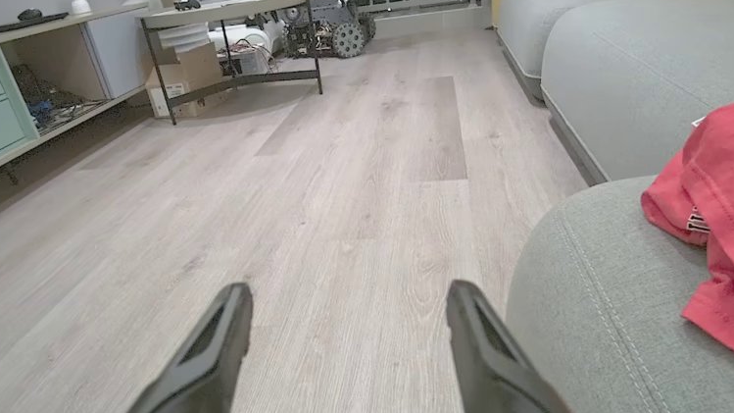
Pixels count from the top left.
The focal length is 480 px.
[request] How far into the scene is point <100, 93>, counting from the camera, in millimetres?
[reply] 2079 millimetres.
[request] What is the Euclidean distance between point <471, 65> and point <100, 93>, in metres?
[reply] 1.774 metres.
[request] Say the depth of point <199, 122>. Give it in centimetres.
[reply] 226.3 centimetres.
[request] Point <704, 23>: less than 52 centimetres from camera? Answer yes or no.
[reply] No.
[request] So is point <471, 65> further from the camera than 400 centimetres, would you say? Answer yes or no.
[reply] No.
